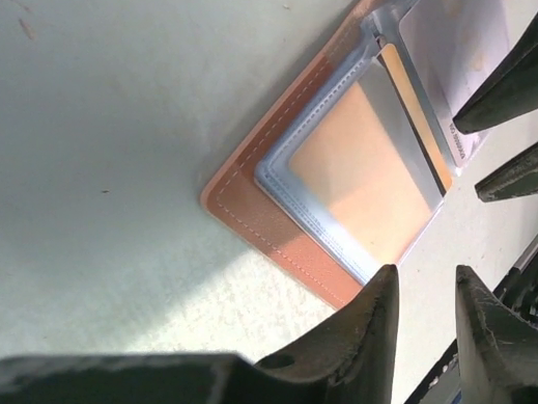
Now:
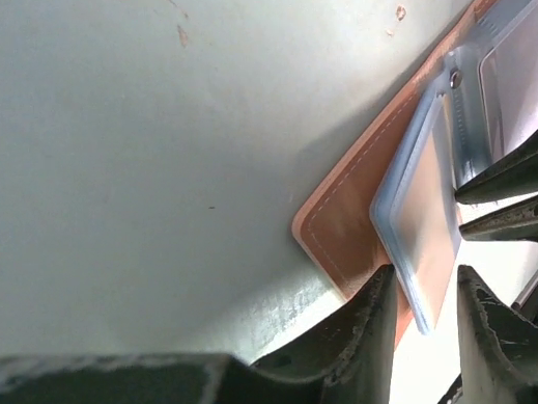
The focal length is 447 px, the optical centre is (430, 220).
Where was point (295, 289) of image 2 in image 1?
[225, 263]
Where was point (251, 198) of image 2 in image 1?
[150, 180]
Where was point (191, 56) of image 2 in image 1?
[43, 48]
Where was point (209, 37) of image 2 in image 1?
[61, 28]
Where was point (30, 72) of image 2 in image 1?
out of view
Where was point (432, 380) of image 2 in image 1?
[420, 346]
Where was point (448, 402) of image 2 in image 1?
[443, 368]
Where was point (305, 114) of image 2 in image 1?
[197, 95]
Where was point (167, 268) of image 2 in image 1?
[66, 250]
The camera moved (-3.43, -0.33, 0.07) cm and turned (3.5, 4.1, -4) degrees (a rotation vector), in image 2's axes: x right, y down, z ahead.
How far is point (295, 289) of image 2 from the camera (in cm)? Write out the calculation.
Match in image 1: (225, 263)
Lens distortion: small
Corrected for the turn = (225, 263) rotated by (-3.5, -4.1, 4) degrees = (180, 277)
Parallax in x = 180 - 295 = -115 px
Pixels from centre = 180 - 430 = -250 px
Depth = (focal length * move right - pixels from centre * move ahead) / parallax = (447 * (-3.43) - (-250) * 0.07) / (-115) = (-1533.21 - (-17.5)) / (-115) = -1515.71 / (-115) = 13.2 cm
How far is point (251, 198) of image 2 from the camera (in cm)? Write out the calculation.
Match in image 1: (150, 180)
Lens distortion: small
Corrected for the turn = (150, 180) rotated by (-3.5, -4.1, 4) degrees = (108, 185)
Parallax in x = 108 - 251 = -143 px
Pixels from centre = 108 - 430 = -322 px
Depth = (focal length * move right - pixels from centre * move ahead) / parallax = (447 * (-3.43) - (-322) * 0.07) / (-143) = (-1533.21 - (-22.54)) / (-143) = -1510.67 / (-143) = 10.6 cm
